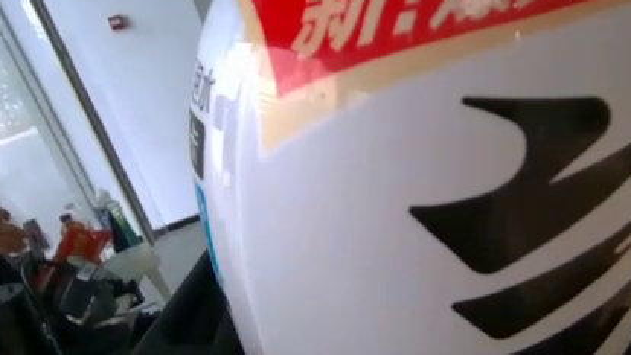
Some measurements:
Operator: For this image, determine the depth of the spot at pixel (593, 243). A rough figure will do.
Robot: Roughly 2 inches
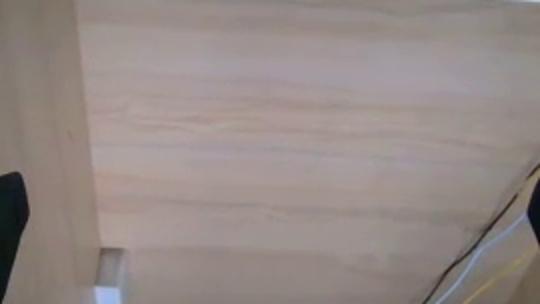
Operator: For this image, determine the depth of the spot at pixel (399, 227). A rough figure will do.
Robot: Roughly 43 inches
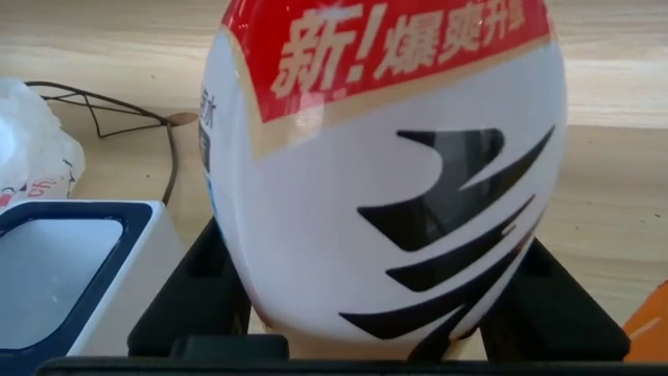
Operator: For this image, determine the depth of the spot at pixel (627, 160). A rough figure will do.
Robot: Roughly 13 inches
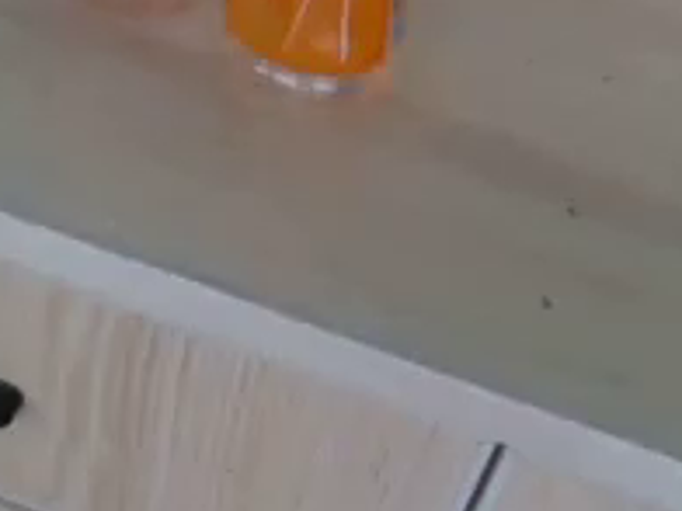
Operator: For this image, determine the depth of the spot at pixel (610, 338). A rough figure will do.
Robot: Roughly 15 inches
